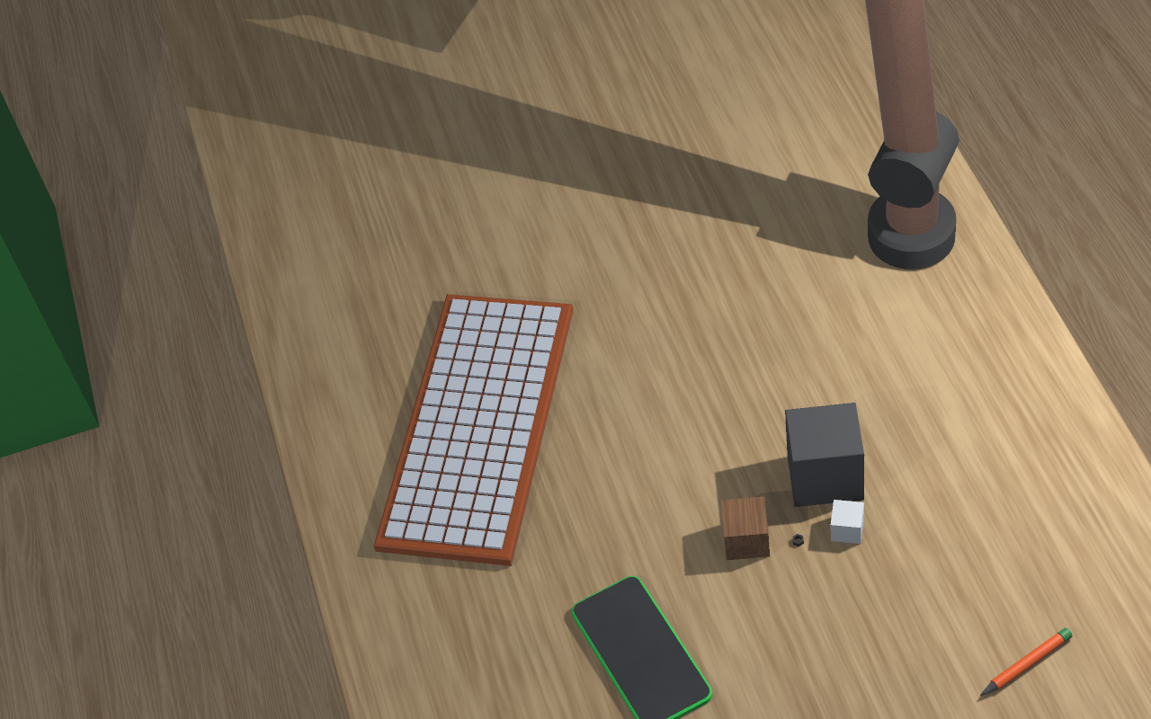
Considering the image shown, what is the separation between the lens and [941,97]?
299.6 centimetres

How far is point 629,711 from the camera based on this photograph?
1751mm

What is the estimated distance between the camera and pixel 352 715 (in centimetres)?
177.9

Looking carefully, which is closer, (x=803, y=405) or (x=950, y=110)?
(x=803, y=405)

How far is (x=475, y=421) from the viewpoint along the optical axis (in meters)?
1.941

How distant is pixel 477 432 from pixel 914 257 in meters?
0.463

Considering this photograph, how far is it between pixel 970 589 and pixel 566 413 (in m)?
0.422

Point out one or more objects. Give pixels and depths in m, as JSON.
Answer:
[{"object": "block", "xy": [847, 521], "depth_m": 1.811}]

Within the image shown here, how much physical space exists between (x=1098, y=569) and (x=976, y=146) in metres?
1.253

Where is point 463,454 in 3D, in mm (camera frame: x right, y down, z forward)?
(-106, 90, 1916)

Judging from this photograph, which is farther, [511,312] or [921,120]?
[511,312]

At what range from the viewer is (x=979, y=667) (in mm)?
1740

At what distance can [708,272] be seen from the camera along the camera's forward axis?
2.039 m

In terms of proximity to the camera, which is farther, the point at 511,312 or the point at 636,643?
the point at 511,312

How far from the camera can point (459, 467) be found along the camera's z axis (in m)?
1.907

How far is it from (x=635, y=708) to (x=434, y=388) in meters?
0.401

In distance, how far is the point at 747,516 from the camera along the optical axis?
1.812m

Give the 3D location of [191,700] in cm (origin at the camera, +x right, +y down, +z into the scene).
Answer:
(-47.8, 42.4, 251.7)
